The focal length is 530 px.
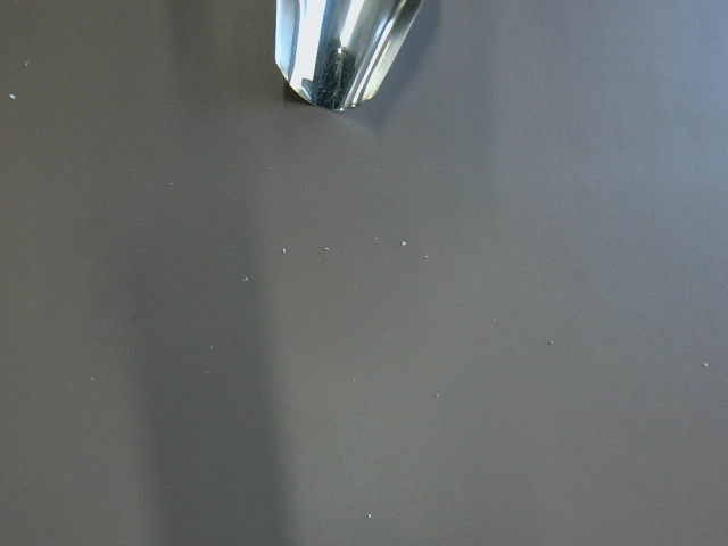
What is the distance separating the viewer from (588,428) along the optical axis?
0.363m

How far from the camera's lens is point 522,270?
358 mm

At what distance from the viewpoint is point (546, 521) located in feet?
1.198

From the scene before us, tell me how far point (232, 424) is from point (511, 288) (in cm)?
21.1

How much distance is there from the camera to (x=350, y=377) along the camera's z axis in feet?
1.176

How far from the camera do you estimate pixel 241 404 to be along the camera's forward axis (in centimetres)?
35.8

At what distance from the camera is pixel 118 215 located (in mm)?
351

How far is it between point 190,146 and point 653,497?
0.399 m

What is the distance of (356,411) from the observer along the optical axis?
1.179 ft

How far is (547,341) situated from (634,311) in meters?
0.063

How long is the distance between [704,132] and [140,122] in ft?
1.248

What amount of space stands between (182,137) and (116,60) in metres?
0.066

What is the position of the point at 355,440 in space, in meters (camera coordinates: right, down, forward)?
(-0.007, 0.116, 0.360)

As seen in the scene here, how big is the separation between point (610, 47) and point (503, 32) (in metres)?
0.073

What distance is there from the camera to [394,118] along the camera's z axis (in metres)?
0.353

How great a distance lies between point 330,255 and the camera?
0.355 m

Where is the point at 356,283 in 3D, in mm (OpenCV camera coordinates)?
(-6, 8, 356)

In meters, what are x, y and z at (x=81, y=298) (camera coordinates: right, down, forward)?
(-0.190, 0.018, 0.352)
